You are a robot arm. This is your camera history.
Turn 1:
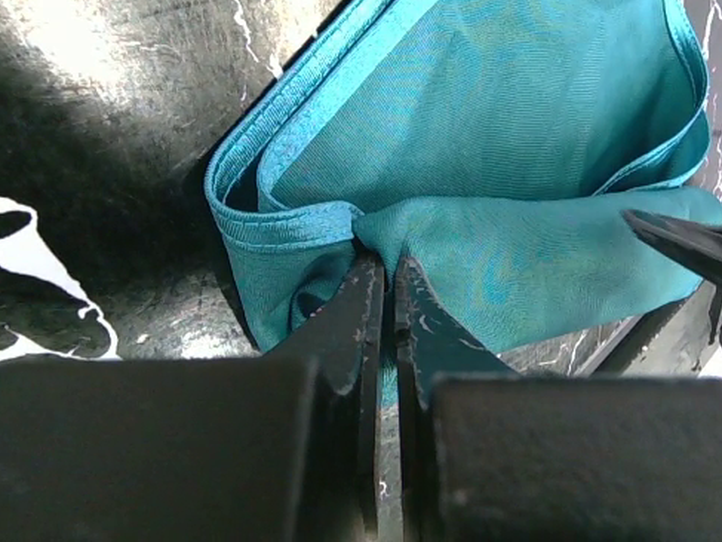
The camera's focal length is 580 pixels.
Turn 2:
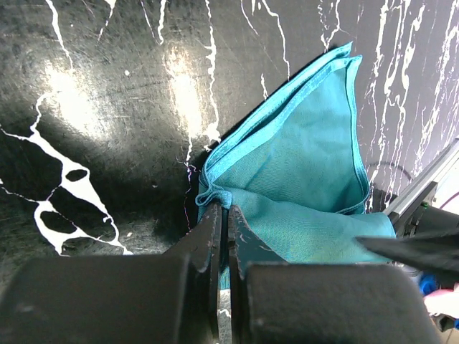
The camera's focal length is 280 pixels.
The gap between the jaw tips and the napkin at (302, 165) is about 8.1 centimeters.
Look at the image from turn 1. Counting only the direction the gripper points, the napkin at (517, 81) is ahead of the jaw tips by 6.3 centimeters.
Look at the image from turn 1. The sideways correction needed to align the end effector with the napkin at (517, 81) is 3.9 centimeters to the right.
